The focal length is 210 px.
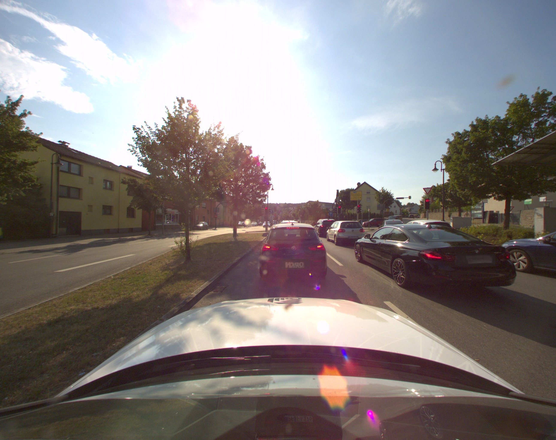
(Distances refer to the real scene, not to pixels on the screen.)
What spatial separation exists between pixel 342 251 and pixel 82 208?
24123mm

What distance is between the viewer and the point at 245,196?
15783 mm

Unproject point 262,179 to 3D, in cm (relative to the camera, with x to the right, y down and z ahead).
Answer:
(-158, -321, 1710)

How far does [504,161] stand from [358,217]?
45981 mm

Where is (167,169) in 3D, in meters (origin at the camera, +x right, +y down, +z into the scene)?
(-3.66, -1.56, 6.63)

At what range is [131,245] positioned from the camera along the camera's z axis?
13525 millimetres

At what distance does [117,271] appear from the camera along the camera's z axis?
20.9ft

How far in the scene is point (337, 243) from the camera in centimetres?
1239

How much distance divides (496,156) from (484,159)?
10.5ft

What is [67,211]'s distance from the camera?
1846cm

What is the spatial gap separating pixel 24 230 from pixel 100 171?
8.18 metres

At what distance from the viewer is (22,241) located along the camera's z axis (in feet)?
48.6

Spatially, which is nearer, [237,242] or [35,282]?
[35,282]

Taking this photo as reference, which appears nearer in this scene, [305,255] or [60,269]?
[305,255]

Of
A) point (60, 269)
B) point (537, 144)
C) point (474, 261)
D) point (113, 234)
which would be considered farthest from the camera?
point (113, 234)

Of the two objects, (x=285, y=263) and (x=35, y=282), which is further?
(x=35, y=282)

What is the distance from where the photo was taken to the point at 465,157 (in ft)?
41.3

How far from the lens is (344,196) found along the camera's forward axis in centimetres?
5268

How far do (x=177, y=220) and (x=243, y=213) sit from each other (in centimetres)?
3949

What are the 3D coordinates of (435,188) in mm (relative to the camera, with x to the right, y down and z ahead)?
(18988, -3701, 25621)

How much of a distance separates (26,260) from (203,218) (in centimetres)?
4088

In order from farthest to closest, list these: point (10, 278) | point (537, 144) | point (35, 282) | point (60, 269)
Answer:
point (537, 144) > point (60, 269) > point (10, 278) > point (35, 282)

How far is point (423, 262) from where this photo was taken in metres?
3.92
